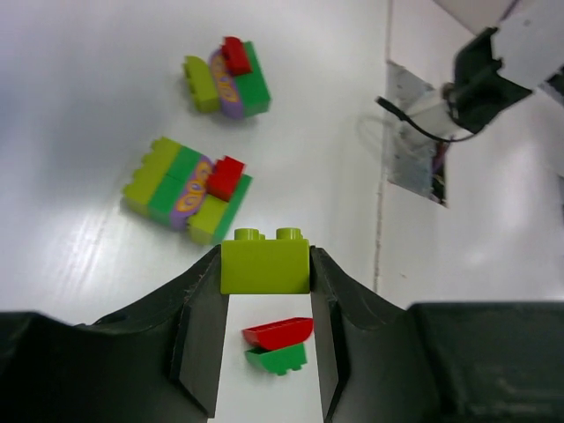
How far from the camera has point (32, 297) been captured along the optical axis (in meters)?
0.25

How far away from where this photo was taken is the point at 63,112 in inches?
11.34

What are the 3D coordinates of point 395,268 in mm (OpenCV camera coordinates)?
(139, 71, 437)

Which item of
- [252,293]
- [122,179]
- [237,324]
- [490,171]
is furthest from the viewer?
[490,171]

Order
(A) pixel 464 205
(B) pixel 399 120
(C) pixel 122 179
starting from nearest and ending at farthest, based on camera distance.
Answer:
1. (C) pixel 122 179
2. (B) pixel 399 120
3. (A) pixel 464 205

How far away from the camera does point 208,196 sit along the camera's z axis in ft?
0.95

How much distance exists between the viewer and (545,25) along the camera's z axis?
316 mm

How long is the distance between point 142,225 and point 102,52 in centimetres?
16.5

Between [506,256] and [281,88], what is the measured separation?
460 mm

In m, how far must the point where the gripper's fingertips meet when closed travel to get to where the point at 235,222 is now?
0.20

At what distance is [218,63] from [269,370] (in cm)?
28.6

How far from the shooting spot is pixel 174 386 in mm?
71

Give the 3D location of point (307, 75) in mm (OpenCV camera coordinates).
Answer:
(28, -174, 438)

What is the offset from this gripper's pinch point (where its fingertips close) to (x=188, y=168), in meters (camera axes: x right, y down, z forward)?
(-0.076, -0.055, 0.143)

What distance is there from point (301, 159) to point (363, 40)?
0.790 feet

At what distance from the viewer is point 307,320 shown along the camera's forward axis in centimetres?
32.9

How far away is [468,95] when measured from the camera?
0.39 m

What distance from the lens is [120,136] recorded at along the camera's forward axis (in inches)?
12.10

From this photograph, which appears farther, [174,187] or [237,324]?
[237,324]

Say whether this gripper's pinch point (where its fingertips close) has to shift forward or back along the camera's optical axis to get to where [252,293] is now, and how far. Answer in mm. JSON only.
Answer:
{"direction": "back", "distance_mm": 29}

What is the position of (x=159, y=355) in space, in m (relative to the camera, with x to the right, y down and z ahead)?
(-0.023, 0.026, 0.063)

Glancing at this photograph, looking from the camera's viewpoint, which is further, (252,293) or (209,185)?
(209,185)

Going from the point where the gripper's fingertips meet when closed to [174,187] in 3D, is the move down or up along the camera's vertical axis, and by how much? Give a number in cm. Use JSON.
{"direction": "up", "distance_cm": 3.9}

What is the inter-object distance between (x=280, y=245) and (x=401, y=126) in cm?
43.4

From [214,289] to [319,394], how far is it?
29.2cm

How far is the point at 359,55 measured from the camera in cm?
49.8

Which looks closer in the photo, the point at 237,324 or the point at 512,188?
the point at 237,324
